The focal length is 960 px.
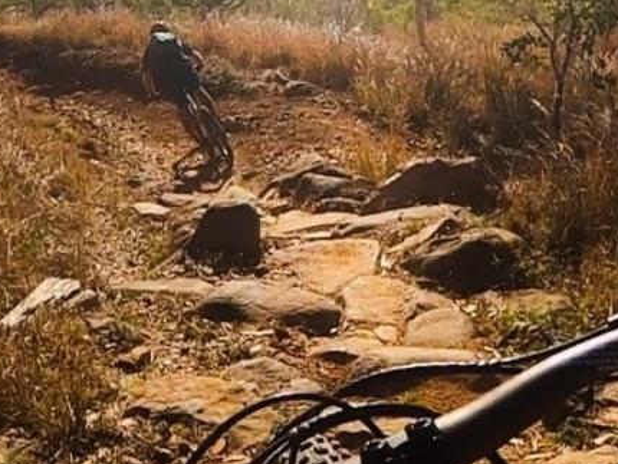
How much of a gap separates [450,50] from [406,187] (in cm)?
594

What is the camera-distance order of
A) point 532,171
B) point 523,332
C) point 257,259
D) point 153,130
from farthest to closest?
point 153,130 > point 532,171 > point 257,259 > point 523,332

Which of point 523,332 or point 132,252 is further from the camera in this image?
point 132,252

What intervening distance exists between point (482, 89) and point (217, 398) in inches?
337

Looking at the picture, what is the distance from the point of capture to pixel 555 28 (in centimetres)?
1083

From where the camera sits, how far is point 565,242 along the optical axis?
19.3ft

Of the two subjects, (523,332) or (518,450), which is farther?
(523,332)

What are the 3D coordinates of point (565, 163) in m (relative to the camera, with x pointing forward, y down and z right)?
(7.07, -0.51, 1.88)

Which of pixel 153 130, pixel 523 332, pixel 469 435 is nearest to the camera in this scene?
pixel 469 435

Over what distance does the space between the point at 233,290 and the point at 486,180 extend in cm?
325

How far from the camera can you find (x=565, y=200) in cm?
611

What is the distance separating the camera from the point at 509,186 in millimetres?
7281

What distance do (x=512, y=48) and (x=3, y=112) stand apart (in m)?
6.34

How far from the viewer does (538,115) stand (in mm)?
10712

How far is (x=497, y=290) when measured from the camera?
546 cm

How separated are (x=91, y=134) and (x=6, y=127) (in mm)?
2577

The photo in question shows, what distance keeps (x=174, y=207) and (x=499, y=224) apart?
9.82 feet

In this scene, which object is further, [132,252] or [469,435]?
[132,252]

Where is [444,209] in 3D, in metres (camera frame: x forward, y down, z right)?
(7.08, -0.17, 1.00)

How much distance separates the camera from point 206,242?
6392mm

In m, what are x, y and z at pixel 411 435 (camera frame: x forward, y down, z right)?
(1.09, 0.23, 0.12)

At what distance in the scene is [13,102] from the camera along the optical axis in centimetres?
1289

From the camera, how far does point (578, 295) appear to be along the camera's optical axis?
5.15 metres
